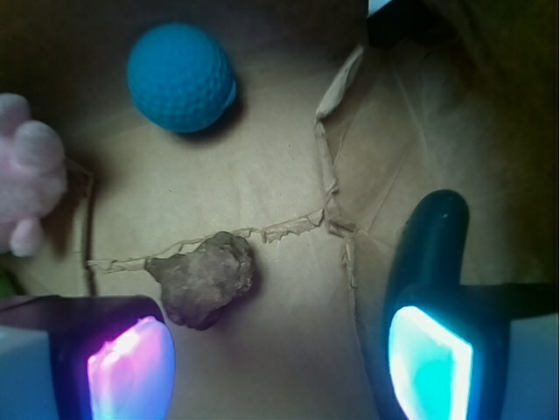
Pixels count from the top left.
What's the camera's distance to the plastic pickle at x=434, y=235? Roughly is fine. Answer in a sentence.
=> Measured from the camera, the plastic pickle at x=434, y=235 is 10 cm away.
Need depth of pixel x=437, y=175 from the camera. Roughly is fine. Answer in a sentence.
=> From where the picture was taken, pixel x=437, y=175 is about 12 cm away.
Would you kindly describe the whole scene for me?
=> Several objects lie on a brown, torn, paper-like surface in dim light, including a blue ball, a rough brownish lump, a dark green elongated object and a pale pink soft-looking item at the left edge. Two gripper fingers enter from the bottom corners, one glowing pink and violet and the other glowing cyan.
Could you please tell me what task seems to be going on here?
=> Picking up scattered objects
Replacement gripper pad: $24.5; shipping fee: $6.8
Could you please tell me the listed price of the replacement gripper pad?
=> $24.5
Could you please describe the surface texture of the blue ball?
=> It is covered in small dimples, much like a golf ball.
